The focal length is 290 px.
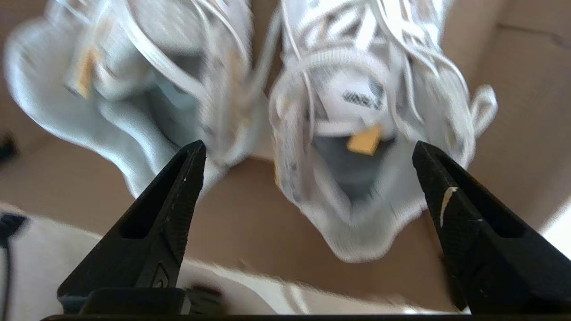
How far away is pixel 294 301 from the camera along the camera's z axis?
380mm

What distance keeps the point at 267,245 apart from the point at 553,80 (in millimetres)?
175

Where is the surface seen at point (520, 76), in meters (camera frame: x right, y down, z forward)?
(0.132, -0.048, 0.160)

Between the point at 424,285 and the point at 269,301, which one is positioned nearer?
the point at 424,285

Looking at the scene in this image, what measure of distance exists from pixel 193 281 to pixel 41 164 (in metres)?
0.24

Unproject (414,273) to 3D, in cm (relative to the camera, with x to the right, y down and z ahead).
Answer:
(7.7, 6.8, 17.3)

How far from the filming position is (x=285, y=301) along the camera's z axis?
1.246ft

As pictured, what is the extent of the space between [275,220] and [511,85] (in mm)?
166

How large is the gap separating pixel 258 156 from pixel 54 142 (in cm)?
16.5

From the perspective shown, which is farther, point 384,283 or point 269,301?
point 269,301

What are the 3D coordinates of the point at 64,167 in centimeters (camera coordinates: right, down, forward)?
(-16.3, 0.4, 20.9)

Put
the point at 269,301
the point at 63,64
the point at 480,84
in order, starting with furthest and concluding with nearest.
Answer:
1. the point at 269,301
2. the point at 480,84
3. the point at 63,64

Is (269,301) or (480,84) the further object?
(269,301)

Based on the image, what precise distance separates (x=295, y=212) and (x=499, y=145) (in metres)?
0.13

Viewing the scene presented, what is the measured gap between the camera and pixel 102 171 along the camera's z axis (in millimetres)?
210

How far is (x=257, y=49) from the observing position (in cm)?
20.4

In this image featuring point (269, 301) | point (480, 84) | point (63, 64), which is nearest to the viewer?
point (63, 64)

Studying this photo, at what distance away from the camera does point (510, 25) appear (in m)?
0.17

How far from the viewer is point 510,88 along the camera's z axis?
167 mm

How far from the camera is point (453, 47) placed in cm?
19.3

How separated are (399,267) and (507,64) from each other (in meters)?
0.14

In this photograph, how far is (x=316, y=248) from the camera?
18.1 centimetres

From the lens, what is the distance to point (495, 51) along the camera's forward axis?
185 millimetres
